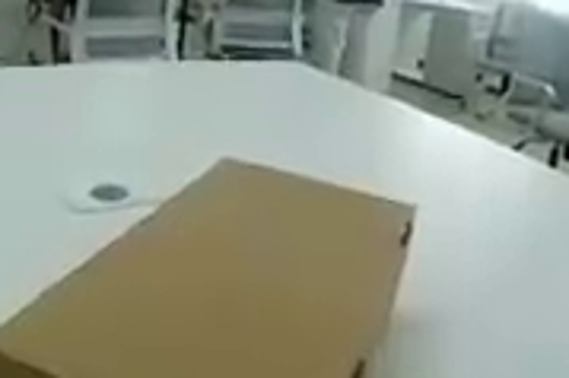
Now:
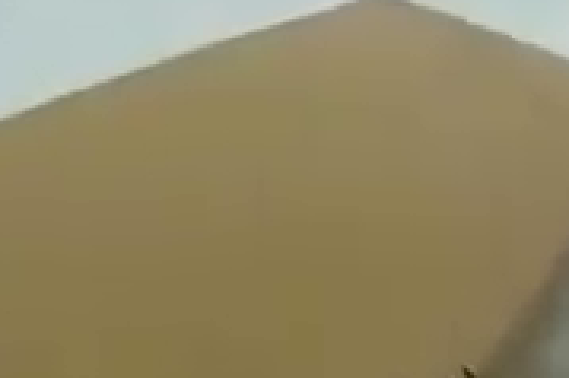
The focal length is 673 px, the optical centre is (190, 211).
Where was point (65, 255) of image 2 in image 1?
[159, 345]
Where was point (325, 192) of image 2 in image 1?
[259, 299]
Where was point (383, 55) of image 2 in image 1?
[252, 211]
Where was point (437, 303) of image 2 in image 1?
[328, 341]
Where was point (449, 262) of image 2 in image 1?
[327, 323]
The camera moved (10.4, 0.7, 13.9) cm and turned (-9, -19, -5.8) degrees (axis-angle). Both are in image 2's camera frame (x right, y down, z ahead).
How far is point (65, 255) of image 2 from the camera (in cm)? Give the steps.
In image 1: (159, 345)
Lens distortion: small
Corrected for the turn = (159, 345) rotated by (9, 19, 5.8) degrees = (378, 247)
Disparity in x = 378 − 65 = 313 px
Pixels from centre = 378 − 190 = 188 px
Depth = (focal length × move right − pixels from centre × move ahead) ÷ disparity = (673 × 10.4 − 188 × 13.9) ÷ 313 = (6999.2 − 2613.2) ÷ 313 = 4386 ÷ 313 = 14.0 cm
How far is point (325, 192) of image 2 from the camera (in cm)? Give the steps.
In image 1: (259, 299)
Lens distortion: small
Corrected for the turn = (259, 299) rotated by (9, 19, 5.8) degrees = (495, 214)
Disparity in x = 495 − 325 = 170 px
Pixels from centre = 495 − 190 = 305 px
Depth = (focal length × move right − pixels from centre × move ahead) ÷ disparity = (673 × 10.4 − 305 × 13.9) ÷ 170 = (6999.2 − 4239.5) ÷ 170 = 2759.7 ÷ 170 = 16.2 cm
